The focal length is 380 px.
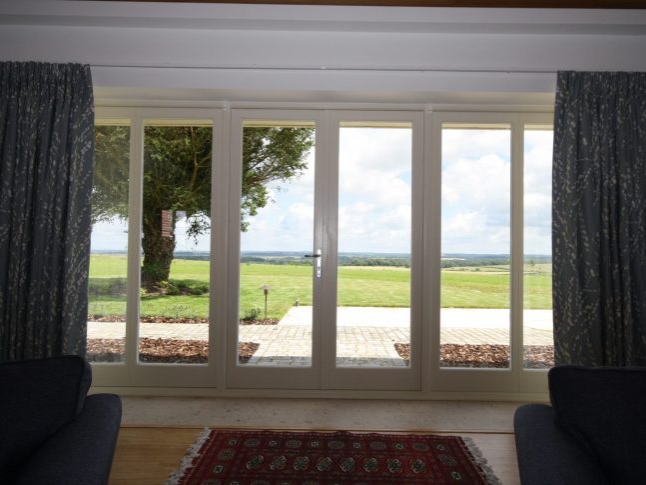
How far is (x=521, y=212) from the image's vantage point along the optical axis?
3.10 metres

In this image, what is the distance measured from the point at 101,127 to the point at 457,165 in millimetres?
2933

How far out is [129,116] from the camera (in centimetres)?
314

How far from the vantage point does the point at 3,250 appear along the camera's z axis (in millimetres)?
2704

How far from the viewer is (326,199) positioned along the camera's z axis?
3.11 m

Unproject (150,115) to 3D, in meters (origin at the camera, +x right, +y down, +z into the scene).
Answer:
(-1.41, -1.03, 3.13)

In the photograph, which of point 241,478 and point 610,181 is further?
point 610,181

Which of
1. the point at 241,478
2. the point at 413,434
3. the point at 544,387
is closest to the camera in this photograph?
the point at 241,478

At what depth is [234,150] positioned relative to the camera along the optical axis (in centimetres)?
313

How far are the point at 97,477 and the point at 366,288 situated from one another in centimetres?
227

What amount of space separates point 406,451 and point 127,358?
7.35 feet

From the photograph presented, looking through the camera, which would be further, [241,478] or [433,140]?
[433,140]

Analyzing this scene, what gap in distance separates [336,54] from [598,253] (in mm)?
2340

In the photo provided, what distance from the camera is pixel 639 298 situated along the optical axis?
2651 mm

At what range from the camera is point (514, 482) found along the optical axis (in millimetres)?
2004

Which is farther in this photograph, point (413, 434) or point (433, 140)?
point (433, 140)

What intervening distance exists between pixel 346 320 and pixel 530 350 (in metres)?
1.50

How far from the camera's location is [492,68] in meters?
2.81

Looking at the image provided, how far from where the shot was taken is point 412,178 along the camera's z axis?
3.10 m

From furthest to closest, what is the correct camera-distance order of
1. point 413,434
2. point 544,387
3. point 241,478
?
1. point 544,387
2. point 413,434
3. point 241,478

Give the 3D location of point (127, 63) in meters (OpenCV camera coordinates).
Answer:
(-1.44, -1.31, 2.81)

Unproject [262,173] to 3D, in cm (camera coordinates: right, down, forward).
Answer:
(-50, -57, 315)

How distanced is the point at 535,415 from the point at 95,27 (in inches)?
142
